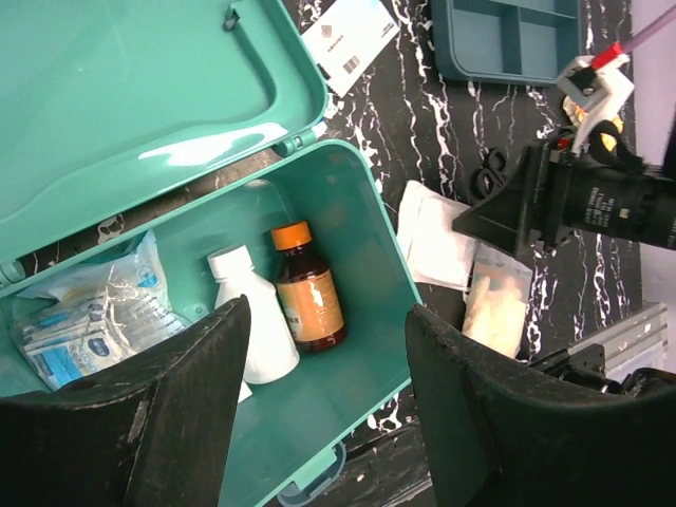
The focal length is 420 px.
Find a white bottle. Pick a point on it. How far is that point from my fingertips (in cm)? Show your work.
Where the fingertips would meet: at (325, 309), depth ~ 14.9 cm
White bottle: at (273, 356), depth ~ 29.8 cm
Ahead = object depth - fingertip depth = 29.8 - 14.9 = 14.9 cm
Right of the fingertips ~ -4.0 cm
Down from the fingertips ~ 5.3 cm
Straight-line distance = sqrt(ahead**2 + right**2 + down**2) = sqrt(14.9**2 + (-4.0)**2 + 5.3**2) = 16.3 cm
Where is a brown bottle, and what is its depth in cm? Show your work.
Location: (306, 289)
Edge pixels: (288, 225), (322, 349)
Size in pixels = sqrt((322 - 288)**2 + (349 - 225)**2) = 129 px
Physical size ~ 9.9 cm
Depth = focal length * physical size / size in pixels = 420 * 9.9 / 129 = 32.2 cm
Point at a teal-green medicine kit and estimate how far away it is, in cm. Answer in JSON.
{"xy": [130, 99], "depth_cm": 21.2}
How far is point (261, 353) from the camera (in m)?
0.294
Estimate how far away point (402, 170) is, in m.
0.404
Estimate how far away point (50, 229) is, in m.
0.176
